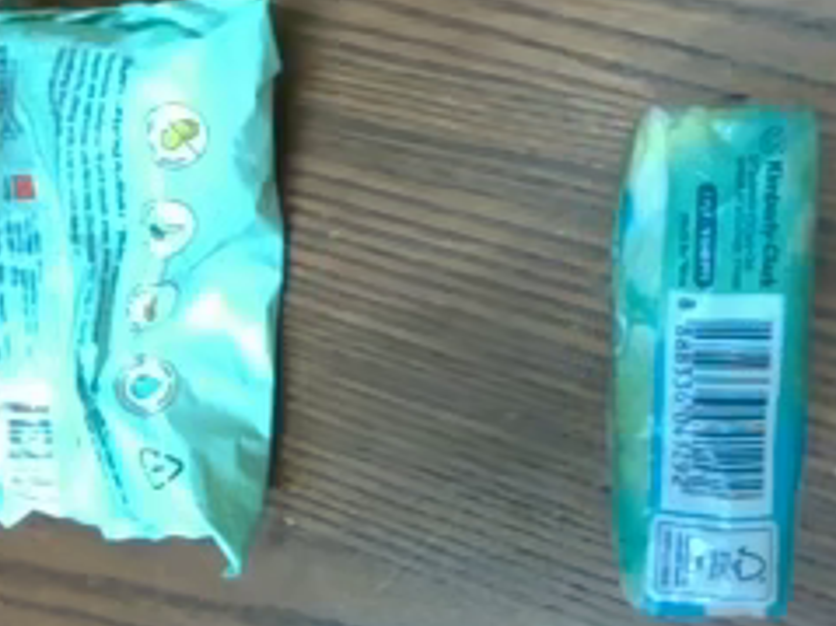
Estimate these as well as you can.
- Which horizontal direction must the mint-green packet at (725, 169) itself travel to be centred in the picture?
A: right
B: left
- B
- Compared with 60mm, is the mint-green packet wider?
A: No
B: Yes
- A
